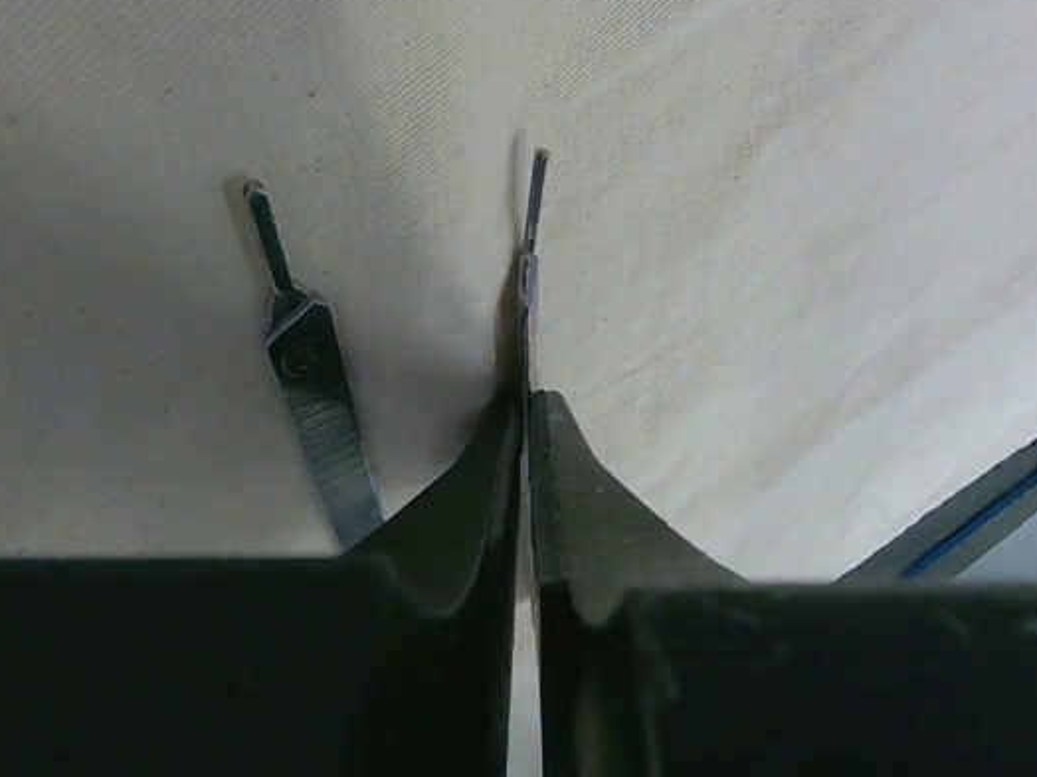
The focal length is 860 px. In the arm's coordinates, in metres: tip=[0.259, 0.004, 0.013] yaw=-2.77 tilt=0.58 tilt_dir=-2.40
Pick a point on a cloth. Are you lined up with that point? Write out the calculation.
Cloth: pixel (923, 74)
Going straight down, the gripper lands at: (524, 410)
Gap right in the picture ≈ 0.086 m
Gap up in the picture ≈ 0.043 m
Picture right, in the arm's axes = (cos(yaw), sin(yaw)) = (cos(-2.77), sin(-2.77)) = (-0.932, -0.363)
Picture up, in the arm's axes = (-sin(yaw), cos(yaw)) = (0.363, -0.932)
Move = gap right × picture right + gap up × picture up = 0.086 × (-0.932, -0.363) + 0.043 × (0.363, -0.932) = (-0.065, -0.071) m
Goal = tip + move = (0.259, 0.004) + (-0.065, -0.071) = (0.194, -0.067) m
Length of the move = √((-0.065)² + (-0.071)²) = 0.096 m
Lined up (within 0.02 m)? 0.096 ≥ 0.02, so no
